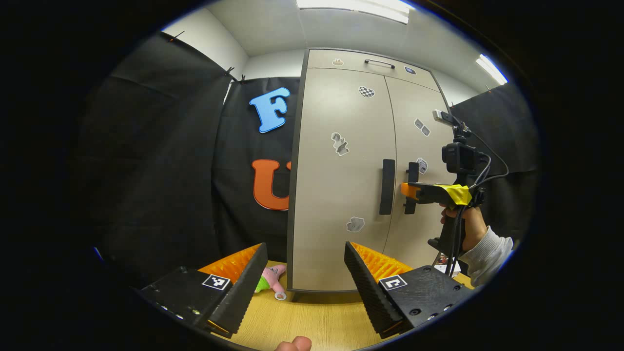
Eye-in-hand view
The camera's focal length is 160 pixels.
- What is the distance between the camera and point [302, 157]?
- 35.2 centimetres
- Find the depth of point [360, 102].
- 34.6 centimetres
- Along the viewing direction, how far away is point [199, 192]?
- 62.1 centimetres
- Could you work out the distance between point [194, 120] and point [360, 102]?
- 72.2 centimetres
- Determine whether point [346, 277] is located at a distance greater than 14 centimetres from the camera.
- yes
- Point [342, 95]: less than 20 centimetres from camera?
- no
